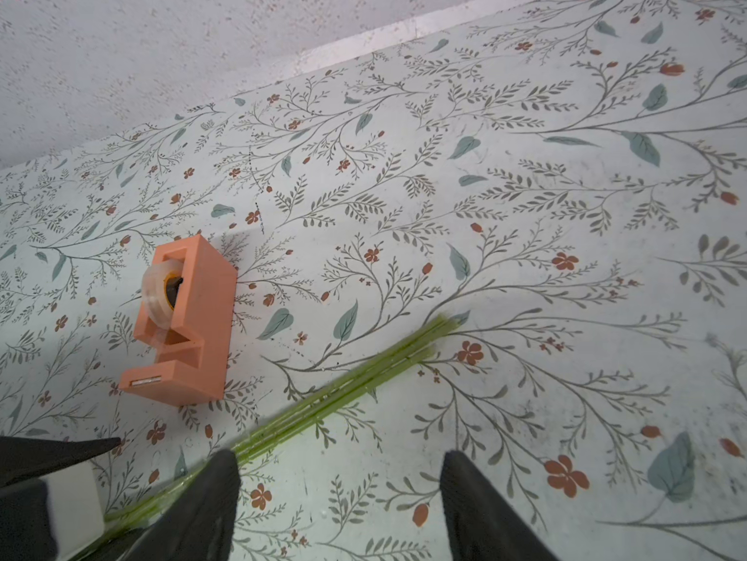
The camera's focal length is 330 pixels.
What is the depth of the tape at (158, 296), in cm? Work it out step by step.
Real span ≈ 4.4 cm
Opposite edges: (152, 321), (166, 260)
Apparent span = √((166 − 152)² + (321 − 260)²) = 63 px
Distance = focal length × real span / apparent span = 330 × 4.4 / 63 = 23.0 cm
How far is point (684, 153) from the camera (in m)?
0.244
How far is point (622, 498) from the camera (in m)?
0.167
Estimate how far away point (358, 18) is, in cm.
44.1
